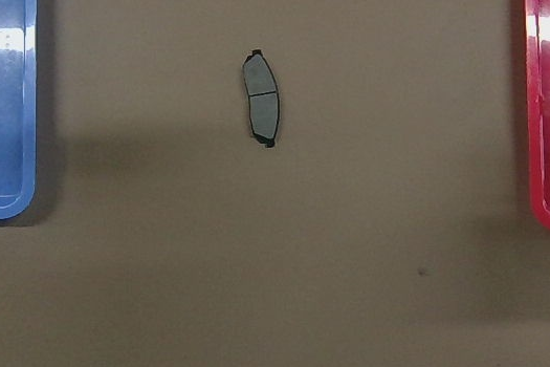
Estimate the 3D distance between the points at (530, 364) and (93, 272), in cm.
51.5
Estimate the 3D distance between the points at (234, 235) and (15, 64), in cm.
33.0
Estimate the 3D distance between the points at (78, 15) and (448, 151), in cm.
47.6
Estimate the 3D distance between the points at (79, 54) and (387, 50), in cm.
37.4
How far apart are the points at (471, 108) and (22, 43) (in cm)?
53.9
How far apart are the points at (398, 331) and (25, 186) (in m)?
0.460
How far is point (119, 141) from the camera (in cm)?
85.2
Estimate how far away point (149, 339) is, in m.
0.823
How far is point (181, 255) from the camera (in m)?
0.839
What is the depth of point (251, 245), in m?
0.838
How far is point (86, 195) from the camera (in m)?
0.847
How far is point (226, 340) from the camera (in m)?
0.824
